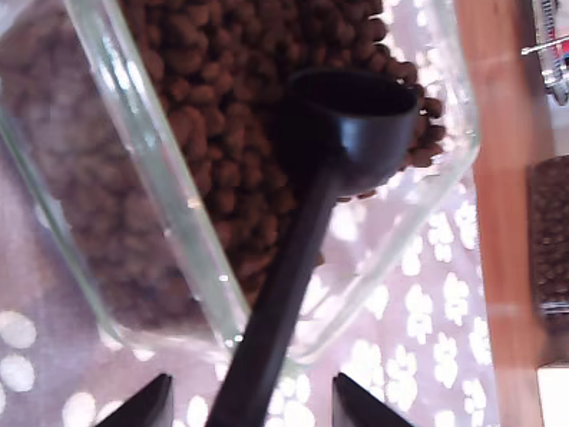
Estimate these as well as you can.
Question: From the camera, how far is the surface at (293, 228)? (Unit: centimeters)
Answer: About 16.4 centimeters from the camera.

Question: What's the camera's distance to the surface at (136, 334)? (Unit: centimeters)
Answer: Estimated at 17.6 centimeters.

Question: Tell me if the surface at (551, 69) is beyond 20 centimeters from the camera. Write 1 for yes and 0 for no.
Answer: 1

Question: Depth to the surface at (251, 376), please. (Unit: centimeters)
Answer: Around 12.2 centimeters.

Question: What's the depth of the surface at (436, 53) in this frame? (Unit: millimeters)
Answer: 276 millimeters or so.

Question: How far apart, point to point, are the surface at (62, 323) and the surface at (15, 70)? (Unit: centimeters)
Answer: 6.7 centimeters or so.

